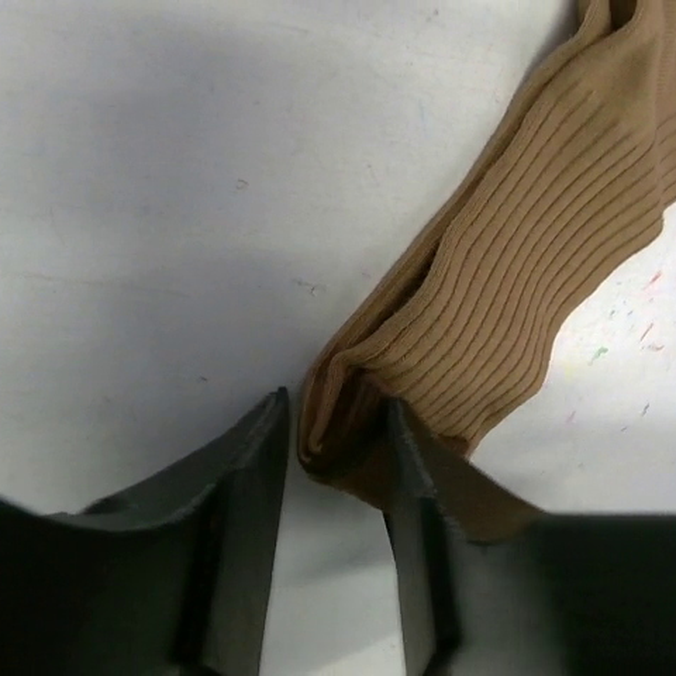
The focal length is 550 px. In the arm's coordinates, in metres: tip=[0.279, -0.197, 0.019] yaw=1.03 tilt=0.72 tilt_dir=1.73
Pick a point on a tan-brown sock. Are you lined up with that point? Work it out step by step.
Tan-brown sock: at (666, 92)
Where the gripper would land if lowered vertically: (327, 398)
Error right in the picture ~ 0.124 m
Error up in the picture ~ 0.078 m
Picture right, in the arm's axes = (cos(yaw), sin(yaw)) = (cos(1.03), sin(1.03)) = (0.515, 0.857)
Picture up, in the arm's axes = (-sin(yaw), cos(yaw)) = (-0.857, 0.515)
Move = error right * picture right + error up * picture up = 0.124 * (0.515, 0.857) + 0.078 * (-0.857, 0.515) = (-0.003, 0.146) m
Target = tip + move = (0.279, -0.197) + (-0.003, 0.146) = (0.276, -0.051) m
Distance to move = sqrt((-0.003)**2 + 0.146**2) = 0.146 m
Lined up (within 0.02 m)? 0.146 >= 0.02, so no
